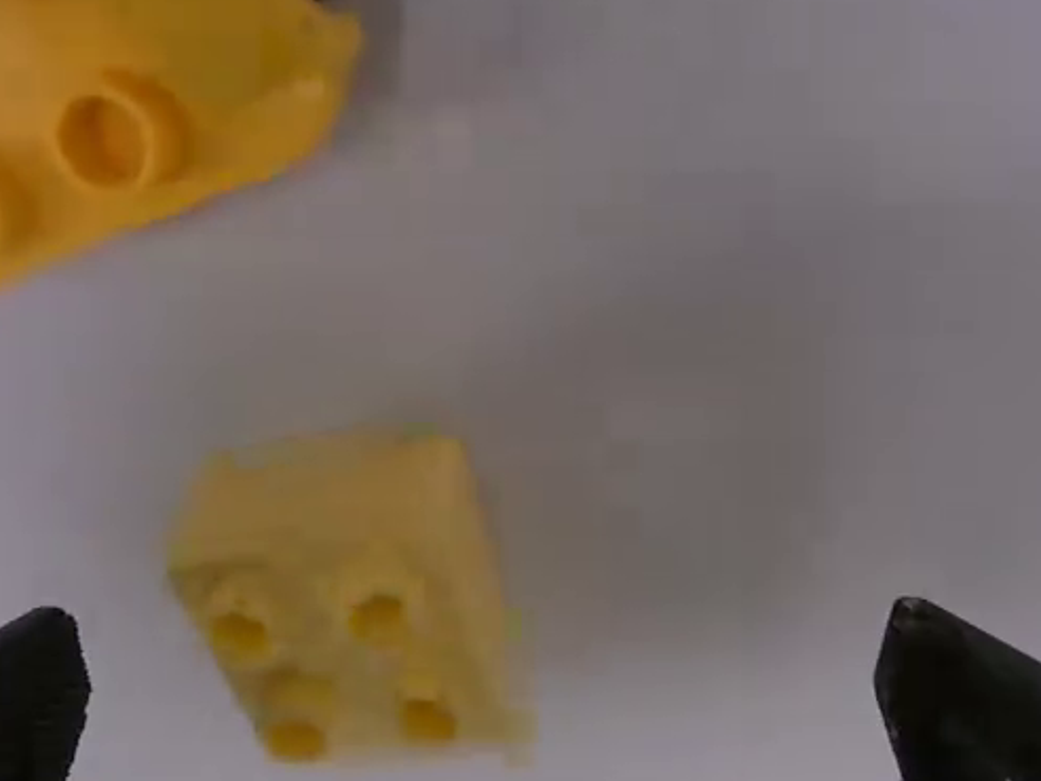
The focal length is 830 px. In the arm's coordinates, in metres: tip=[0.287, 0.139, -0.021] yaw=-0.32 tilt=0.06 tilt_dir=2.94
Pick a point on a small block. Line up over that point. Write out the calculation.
Small block: at (349, 602)
Spot straight below the gripper: (479, 648)
Offset right in the picture: about -0.014 m
Offset up in the picture: about 0.008 m
Picture right, in the arm's axes = (cos(yaw), sin(yaw)) = (cos(-0.32), sin(-0.32)) = (0.949, -0.315)
Picture up, in the arm's axes = (-sin(yaw), cos(yaw)) = (0.315, 0.949)
Move = offset right * picture right + offset up * picture up = -0.014 * (0.949, -0.315) + 0.008 * (0.315, 0.949) = (-0.011, 0.012) m
New position = tip + move = (0.287, 0.139) + (-0.011, 0.012) = (0.276, 0.151) m
Distance to move = sqrt((-0.011)^2 + 0.012^2) = 0.016 m
Lined up to begin with (within 0.02 m)? 0.016 < 0.02, so yes
